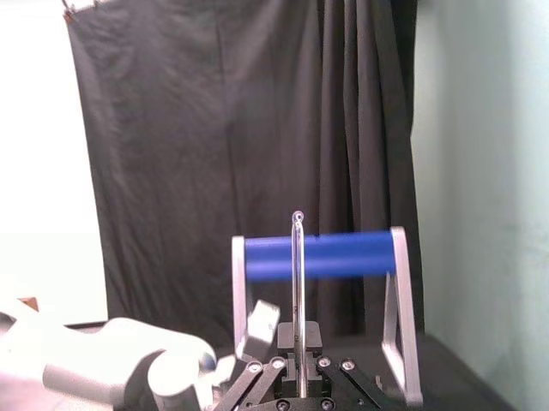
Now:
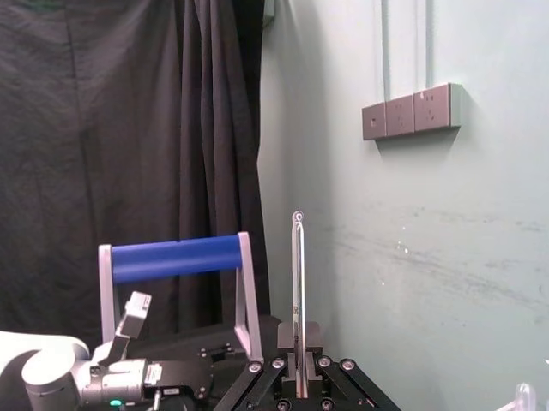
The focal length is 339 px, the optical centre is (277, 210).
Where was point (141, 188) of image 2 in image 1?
[281, 179]
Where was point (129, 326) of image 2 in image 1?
[252, 346]
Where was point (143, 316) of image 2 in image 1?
[268, 337]
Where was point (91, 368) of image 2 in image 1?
[213, 388]
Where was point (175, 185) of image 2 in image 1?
[315, 174]
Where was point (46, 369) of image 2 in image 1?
[170, 380]
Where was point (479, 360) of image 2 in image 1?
out of view
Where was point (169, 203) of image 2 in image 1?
[309, 194]
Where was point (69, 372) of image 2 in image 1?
[192, 386]
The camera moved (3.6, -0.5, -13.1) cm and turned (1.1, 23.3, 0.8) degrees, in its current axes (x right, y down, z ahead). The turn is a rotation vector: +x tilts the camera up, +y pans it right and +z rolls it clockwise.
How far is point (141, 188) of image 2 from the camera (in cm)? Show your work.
In image 1: (281, 179)
Lens distortion: small
With the camera's turn undone = (281, 179) rotated by (-1.1, -23.3, -0.8) degrees = (135, 184)
Shift in x = 135 - 141 = -6 px, too small to triangulate
Depth by eye ~ 129.0 cm
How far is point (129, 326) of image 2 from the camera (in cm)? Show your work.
In image 1: (252, 346)
Lens distortion: small
With the camera's turn undone = (252, 346) rotated by (-1.1, -23.3, -0.8) degrees = (102, 373)
Shift in y = 373 - 326 = 47 px
Pixels from centre = 373 - 210 = 163 px
Depth = (focal length * move down - pixels from centre * move ahead) / shift = (339 * (-0.5) - 163 * (-13.1)) / 47 = (-169.5 - (-2135.3)) / 47 = 1965.8 / 47 = 41.8 cm
